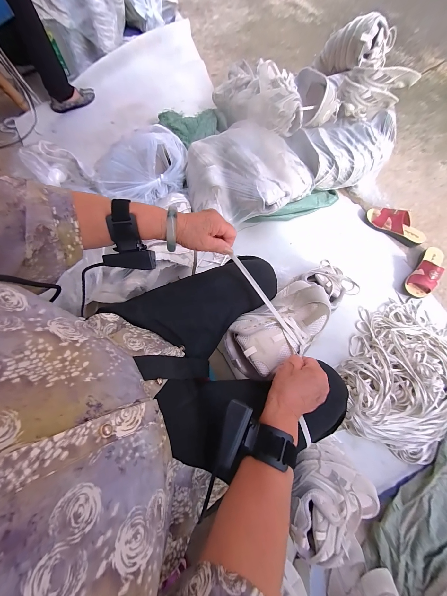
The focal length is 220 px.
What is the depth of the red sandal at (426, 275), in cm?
80.2
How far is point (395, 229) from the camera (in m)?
0.825
